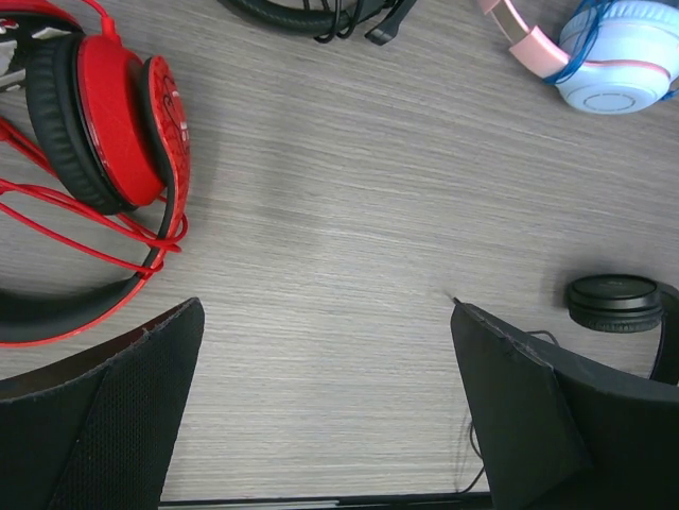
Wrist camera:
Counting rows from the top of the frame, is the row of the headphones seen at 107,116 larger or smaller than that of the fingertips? smaller
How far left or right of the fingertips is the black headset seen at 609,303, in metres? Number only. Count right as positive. +0.229
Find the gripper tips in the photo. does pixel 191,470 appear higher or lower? lower
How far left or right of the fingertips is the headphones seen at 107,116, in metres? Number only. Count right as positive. -0.100
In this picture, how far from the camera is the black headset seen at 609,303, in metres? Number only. 0.345
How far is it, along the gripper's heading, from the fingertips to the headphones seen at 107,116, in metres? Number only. 0.086
